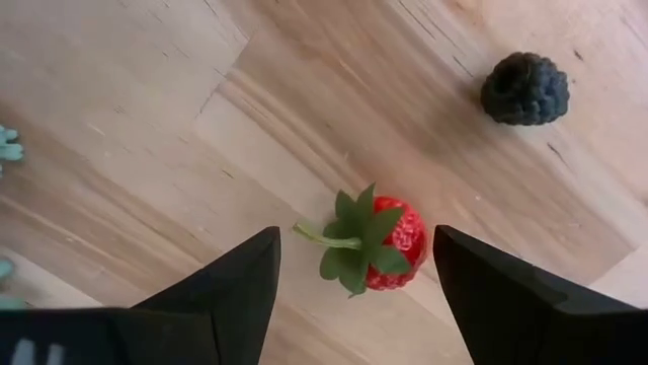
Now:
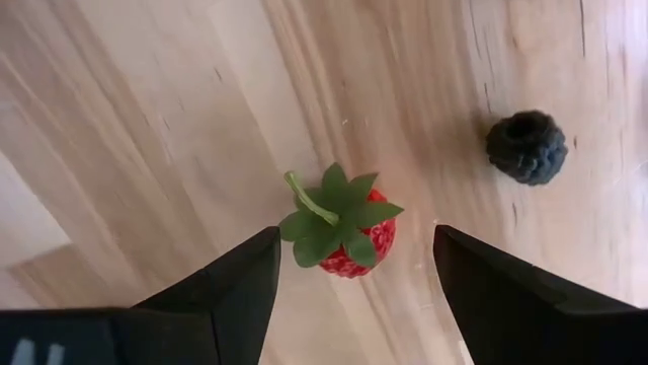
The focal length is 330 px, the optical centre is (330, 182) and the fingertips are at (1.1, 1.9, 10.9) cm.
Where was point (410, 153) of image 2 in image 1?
[418, 152]
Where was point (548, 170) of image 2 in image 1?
[555, 103]
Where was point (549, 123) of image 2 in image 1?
[528, 61]
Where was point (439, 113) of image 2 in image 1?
[425, 103]
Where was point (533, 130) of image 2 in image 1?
[517, 75]
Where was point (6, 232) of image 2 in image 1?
out of view
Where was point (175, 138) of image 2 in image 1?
[221, 239]
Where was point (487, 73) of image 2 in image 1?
[448, 45]
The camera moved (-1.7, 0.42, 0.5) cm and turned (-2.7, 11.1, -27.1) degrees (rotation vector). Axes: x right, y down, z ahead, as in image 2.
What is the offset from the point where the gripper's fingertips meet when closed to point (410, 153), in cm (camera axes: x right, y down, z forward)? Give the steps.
Match in image 1: (418, 152)
Lens distortion: small
Without the rotation = (418, 152) rotated by (2.7, -11.1, 27.1) degrees = (362, 166)
Disparity in x = 362 - 410 = -48 px
Pixels from centre = 362 - 330 = 32 px
Depth = (focal length × move right - pixels from centre × move ahead) / disparity = (330 × (-1.7) - 32 × 0.5) / (-48) = (-561 - 16) / (-48) = -577 / (-48) = 12.0 cm
Right of the camera = (x - centre x) × depth / focal length = (410 - 330) × 12.0 / 330 = 2.9 cm
Down from the camera = (y - centre y) × depth / focal length = (153 - 182) × 12.0 / 330 = -1.1 cm
From the fingertips = (right, down, depth) - fingertips = (2.9, -1.1, 12.0) - (1.1, 1.9, 10.9) = (1.8, -3.0, 1.1) cm
Between the fingers? no
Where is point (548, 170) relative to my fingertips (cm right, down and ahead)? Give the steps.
Match in image 1: (555, 103)
Lens distortion: small
Without the rotation = (555, 103) rotated by (2.7, -11.1, 27.1) degrees = (487, 183)
Disparity in x = 487 - 548 = -61 px
Pixels from centre = 487 - 330 = 157 px
Depth = (focal length × move right - pixels from centre × move ahead) / disparity = (330 × (-1.7) - 157 × 0.5) / (-61) = (-561 - 78.5) / (-61) = -639.5 / (-61) = 10.5 cm
Right of the camera = (x - centre x) × depth / focal length = (548 - 330) × 10.5 / 330 = 6.9 cm
Down from the camera = (y - centre y) × depth / focal length = (170 - 182) × 10.5 / 330 = -0.4 cm
From the fingertips = (right, down, depth) - fingertips = (6.9, -0.4, 10.5) - (1.1, 1.9, 10.9) = (5.8, -2.3, -0.4) cm
Between the fingers? no
